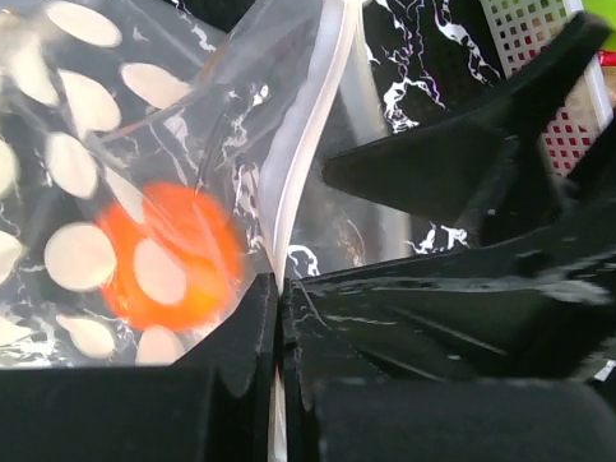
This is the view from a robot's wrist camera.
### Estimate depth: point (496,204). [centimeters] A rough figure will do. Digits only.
22

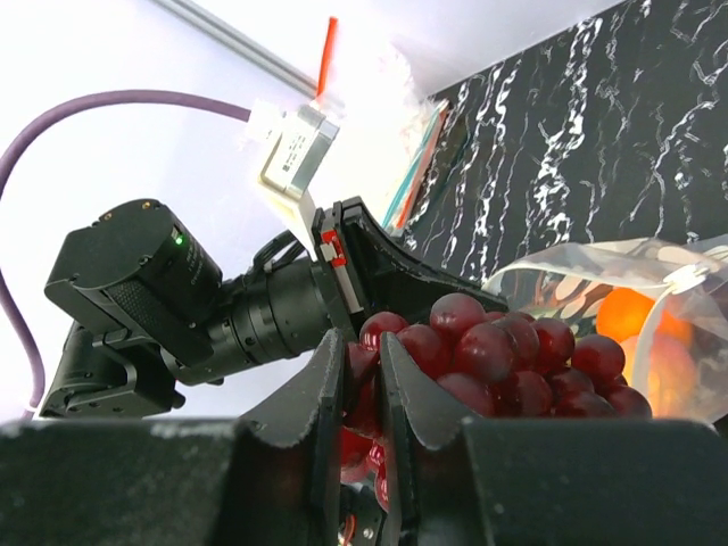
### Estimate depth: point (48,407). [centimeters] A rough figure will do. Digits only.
26

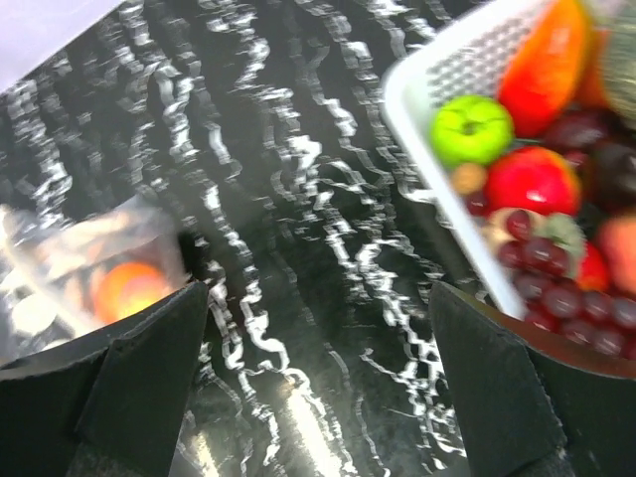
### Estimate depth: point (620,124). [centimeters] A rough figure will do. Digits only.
30

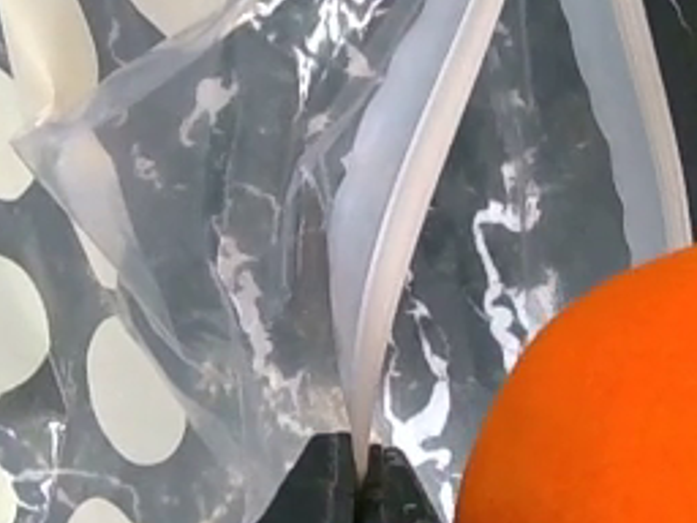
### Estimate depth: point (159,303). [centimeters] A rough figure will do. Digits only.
27

